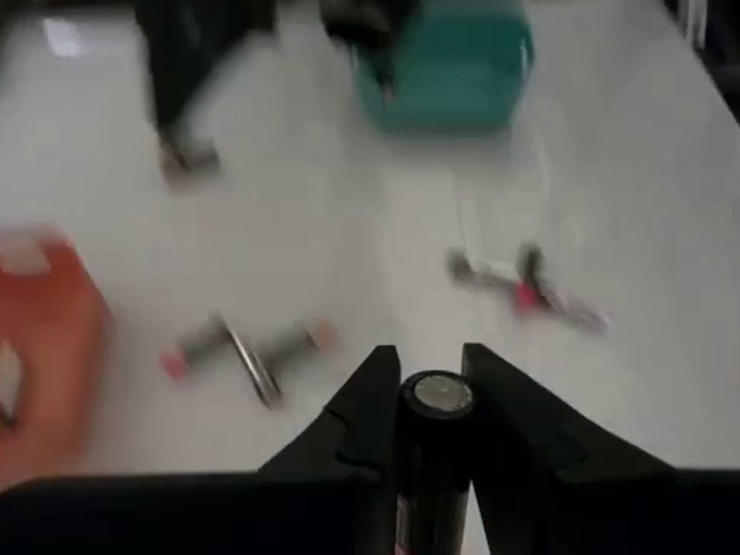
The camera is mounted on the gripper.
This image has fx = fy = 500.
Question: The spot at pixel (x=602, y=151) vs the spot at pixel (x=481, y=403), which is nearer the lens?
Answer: The spot at pixel (x=481, y=403).

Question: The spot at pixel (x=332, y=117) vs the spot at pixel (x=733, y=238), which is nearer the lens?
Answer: The spot at pixel (x=733, y=238).

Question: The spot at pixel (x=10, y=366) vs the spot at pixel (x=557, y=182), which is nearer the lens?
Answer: The spot at pixel (x=10, y=366).

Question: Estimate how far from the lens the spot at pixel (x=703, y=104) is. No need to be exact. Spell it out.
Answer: Forty-six centimetres.

